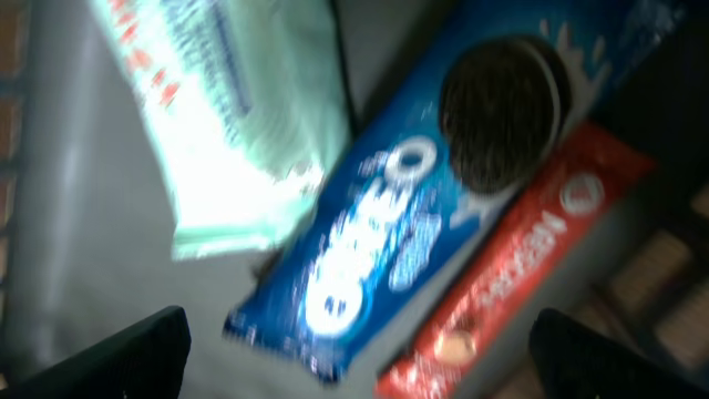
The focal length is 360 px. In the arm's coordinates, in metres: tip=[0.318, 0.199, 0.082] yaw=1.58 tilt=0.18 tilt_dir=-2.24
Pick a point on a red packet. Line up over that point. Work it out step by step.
Red packet: at (594, 167)
Where the gripper would land: (368, 263)
Gap right in the picture ≈ 0.073 m
Gap up in the picture ≈ 0.035 m
Picture right, in the arm's axes = (cos(yaw), sin(yaw)) = (cos(1.58), sin(1.58)) = (-0.009, 1.000)
Picture up, in the arm's axes = (-sin(yaw), cos(yaw)) = (-1.000, -0.009)
Move = gap right * picture right + gap up * picture up = 0.073 * (-0.009, 1.000) + 0.035 * (-1.000, -0.009) = (-0.036, 0.073) m
Target = tip + move = (0.318, 0.199) + (-0.036, 0.073) = (0.282, 0.272) m
Length of the move = sqrt((-0.036)^2 + 0.073^2) = 0.081 m
Lined up already (within 0.02 m)? 0.081 >= 0.02, so no
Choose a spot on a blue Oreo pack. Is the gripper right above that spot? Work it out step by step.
Blue Oreo pack: at (400, 216)
Where the gripper would land: (368, 263)
Gap right in the picture ≈ 0.010 m
Gap up in the picture ≈ 0.019 m
Picture right, in the arm's axes = (cos(yaw), sin(yaw)) = (cos(1.58), sin(1.58)) = (-0.009, 1.000)
Picture up, in the arm's axes = (-sin(yaw), cos(yaw)) = (-1.000, -0.009)
Move = gap right * picture right + gap up * picture up = 0.010 * (-0.009, 1.000) + 0.019 * (-1.000, -0.009) = (-0.019, 0.010) m
Target = tip + move = (0.318, 0.199) + (-0.019, 0.010) = (0.299, 0.209) m
Length of the move = sqrt((-0.019)^2 + 0.010^2) = 0.021 m
Lined up (within 0.02 m)? 0.021 >= 0.02, so no
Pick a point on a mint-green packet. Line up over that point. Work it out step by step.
Mint-green packet: at (229, 62)
Where the gripper would land: (368, 263)
Gap right in the picture ≈ -0.046 m
Gap up in the picture ≈ 0.066 m
Picture right, in the arm's axes = (cos(yaw), sin(yaw)) = (cos(1.58), sin(1.58)) = (-0.009, 1.000)
Picture up, in the arm's axes = (-sin(yaw), cos(yaw)) = (-1.000, -0.009)
Move = gap right * picture right + gap up * picture up = -0.046 * (-0.009, 1.000) + 0.066 * (-1.000, -0.009) = (-0.066, -0.047) m
Target = tip + move = (0.318, 0.199) + (-0.066, -0.047) = (0.252, 0.152) m
Length of the move = sqrt((-0.066)^2 + (-0.047)^2) = 0.081 m
Lined up already (within 0.02 m)? 0.081 >= 0.02, so no
